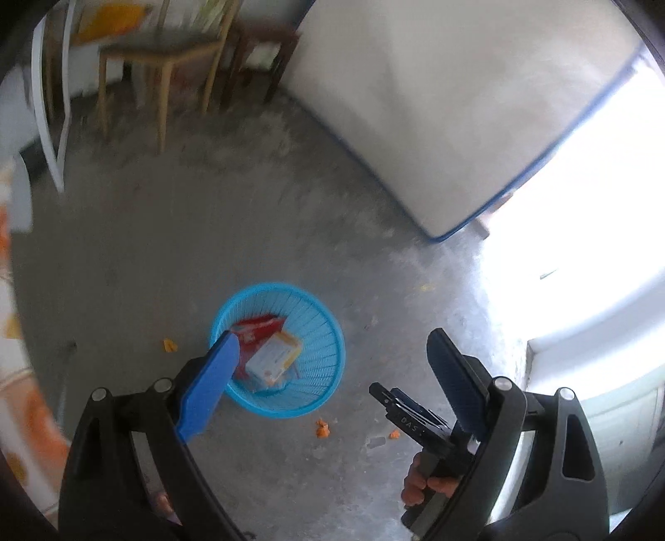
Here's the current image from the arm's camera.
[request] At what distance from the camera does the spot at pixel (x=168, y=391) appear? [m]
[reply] Its depth is about 0.068 m.
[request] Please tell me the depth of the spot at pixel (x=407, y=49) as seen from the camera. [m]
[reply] 0.798 m.
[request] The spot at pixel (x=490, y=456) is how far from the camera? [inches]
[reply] It's about 1.7 in away.
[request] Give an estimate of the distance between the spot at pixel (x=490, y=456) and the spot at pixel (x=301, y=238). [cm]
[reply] Straight line: 82.9 cm.
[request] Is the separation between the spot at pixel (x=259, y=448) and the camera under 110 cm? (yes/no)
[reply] yes
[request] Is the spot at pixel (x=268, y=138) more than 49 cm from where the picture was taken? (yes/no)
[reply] yes
